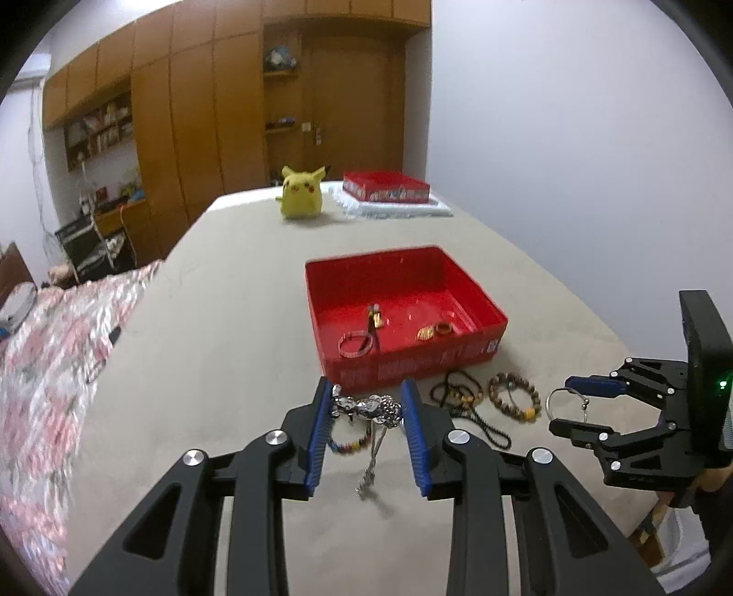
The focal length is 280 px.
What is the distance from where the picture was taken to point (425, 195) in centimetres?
90.5

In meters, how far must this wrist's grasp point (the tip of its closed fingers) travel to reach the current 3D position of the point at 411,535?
0.194

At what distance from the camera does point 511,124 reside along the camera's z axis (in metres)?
1.124

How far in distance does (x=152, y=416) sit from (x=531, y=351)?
1.869 feet

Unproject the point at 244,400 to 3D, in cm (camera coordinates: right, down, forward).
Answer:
(-15.5, 11.2, 32.0)

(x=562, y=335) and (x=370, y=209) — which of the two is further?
(x=370, y=209)

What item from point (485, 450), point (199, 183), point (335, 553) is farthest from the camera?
point (199, 183)

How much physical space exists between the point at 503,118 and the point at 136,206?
2.801 m

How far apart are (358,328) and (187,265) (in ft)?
1.584

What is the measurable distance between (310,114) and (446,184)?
1.476 metres

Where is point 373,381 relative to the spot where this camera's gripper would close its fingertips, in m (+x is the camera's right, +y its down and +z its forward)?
(0.008, 0.049, 0.199)

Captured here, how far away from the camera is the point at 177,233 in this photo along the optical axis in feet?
6.455

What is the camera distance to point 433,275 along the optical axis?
525 mm

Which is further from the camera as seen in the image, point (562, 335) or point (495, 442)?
point (562, 335)

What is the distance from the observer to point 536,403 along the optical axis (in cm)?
30.6

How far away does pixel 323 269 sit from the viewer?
47.3cm

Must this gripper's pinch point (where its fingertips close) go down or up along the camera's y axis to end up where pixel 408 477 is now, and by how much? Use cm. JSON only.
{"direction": "down", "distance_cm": 13.5}

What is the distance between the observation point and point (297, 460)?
0.072m

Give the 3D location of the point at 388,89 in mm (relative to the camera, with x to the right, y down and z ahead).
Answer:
(217, -2229, 2161)

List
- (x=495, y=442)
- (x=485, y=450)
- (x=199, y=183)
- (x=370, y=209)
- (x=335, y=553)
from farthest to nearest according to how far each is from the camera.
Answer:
1. (x=199, y=183)
2. (x=370, y=209)
3. (x=495, y=442)
4. (x=335, y=553)
5. (x=485, y=450)

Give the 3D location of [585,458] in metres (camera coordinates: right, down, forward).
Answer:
(0.276, 0.185, 0.237)

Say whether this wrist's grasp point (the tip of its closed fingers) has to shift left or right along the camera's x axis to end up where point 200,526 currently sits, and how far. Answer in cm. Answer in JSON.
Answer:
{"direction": "left", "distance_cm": 4.0}

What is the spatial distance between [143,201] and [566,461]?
9.259 feet

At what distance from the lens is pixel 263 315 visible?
1.478 feet

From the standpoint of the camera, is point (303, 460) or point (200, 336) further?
point (200, 336)

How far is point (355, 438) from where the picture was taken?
28.9 cm

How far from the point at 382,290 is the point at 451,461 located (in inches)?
17.41
